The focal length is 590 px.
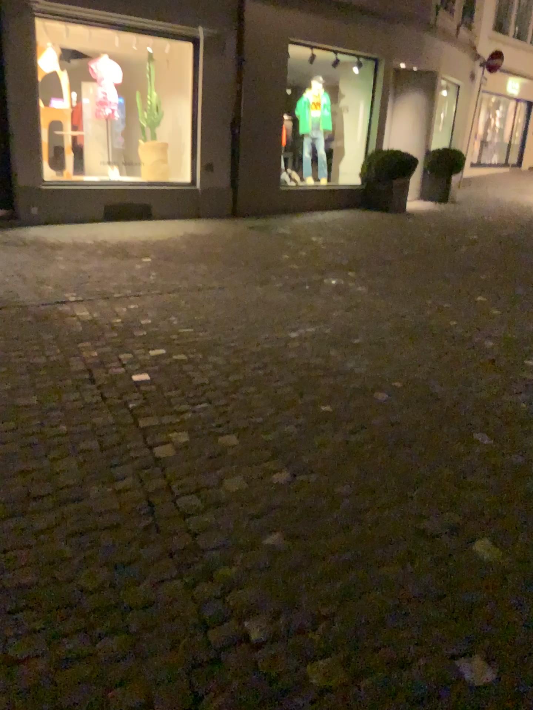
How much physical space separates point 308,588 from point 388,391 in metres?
1.64

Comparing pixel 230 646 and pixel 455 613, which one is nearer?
pixel 230 646

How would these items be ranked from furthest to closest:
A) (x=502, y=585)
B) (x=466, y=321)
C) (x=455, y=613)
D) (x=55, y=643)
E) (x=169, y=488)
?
(x=466, y=321)
(x=169, y=488)
(x=502, y=585)
(x=455, y=613)
(x=55, y=643)

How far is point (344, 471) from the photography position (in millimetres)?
2512

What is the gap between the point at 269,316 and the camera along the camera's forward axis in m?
4.47

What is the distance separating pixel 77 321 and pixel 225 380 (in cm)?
146

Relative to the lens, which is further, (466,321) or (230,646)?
(466,321)

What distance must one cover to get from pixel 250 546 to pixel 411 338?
252cm

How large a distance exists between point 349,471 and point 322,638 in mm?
908

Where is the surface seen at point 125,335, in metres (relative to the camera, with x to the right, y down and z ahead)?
(-0.94, -0.08, 3.94)

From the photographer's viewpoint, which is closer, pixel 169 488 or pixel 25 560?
pixel 25 560

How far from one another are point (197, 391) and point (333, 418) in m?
0.74

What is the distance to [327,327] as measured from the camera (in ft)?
14.1

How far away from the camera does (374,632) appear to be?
1713mm

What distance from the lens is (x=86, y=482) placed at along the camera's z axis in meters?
2.33

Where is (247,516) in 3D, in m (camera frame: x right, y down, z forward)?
(-0.07, 0.62, 2.18)

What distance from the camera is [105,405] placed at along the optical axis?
296 centimetres

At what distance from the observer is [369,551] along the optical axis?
6.70ft

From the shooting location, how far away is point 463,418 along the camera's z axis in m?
3.05

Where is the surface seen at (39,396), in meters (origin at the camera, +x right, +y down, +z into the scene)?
(-1.16, 0.25, 3.02)

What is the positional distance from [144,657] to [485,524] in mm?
1330

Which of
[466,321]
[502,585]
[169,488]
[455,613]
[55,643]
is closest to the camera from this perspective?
[55,643]

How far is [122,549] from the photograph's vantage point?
1979 millimetres
